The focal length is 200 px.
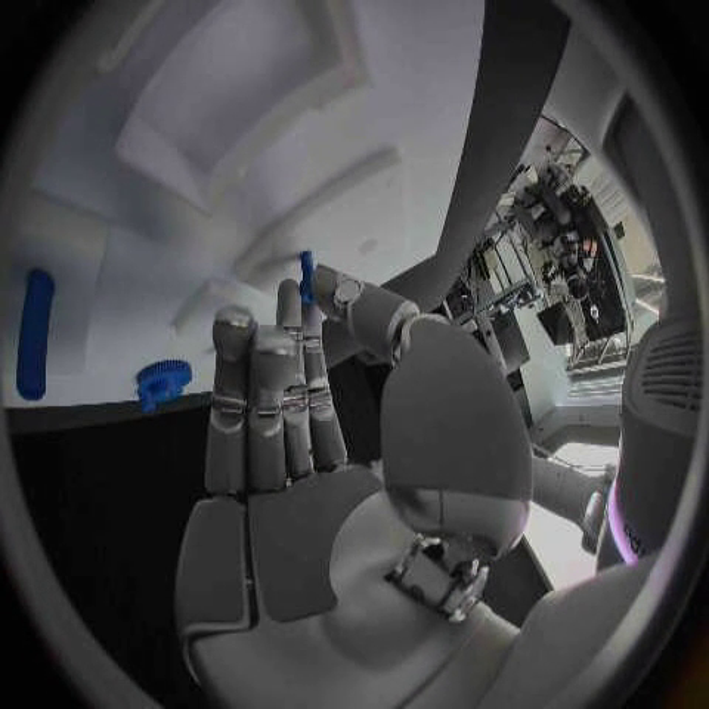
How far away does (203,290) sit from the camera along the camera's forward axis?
0.108m

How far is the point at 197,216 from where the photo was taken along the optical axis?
0.067 meters

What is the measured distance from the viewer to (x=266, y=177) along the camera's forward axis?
0.071m

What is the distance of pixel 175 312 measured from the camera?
0.107m

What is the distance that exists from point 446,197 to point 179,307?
0.701 feet

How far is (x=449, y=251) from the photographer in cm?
24.2

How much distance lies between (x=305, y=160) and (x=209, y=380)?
0.274 metres

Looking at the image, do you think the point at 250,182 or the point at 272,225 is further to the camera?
the point at 272,225

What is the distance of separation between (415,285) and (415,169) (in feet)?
0.735

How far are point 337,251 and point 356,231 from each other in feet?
0.065

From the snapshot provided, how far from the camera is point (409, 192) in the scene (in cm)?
11.5

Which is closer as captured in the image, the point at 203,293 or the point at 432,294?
the point at 203,293

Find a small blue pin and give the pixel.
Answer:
(307, 276)

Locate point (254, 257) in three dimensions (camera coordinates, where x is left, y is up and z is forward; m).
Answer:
(0.059, 0.048, 0.109)

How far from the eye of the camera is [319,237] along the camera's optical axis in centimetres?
11.8

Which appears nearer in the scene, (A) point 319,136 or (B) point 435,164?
(A) point 319,136

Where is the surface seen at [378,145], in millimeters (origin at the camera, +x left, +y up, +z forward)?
(-14, 83, 77)

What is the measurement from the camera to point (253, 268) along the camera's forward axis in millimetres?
116
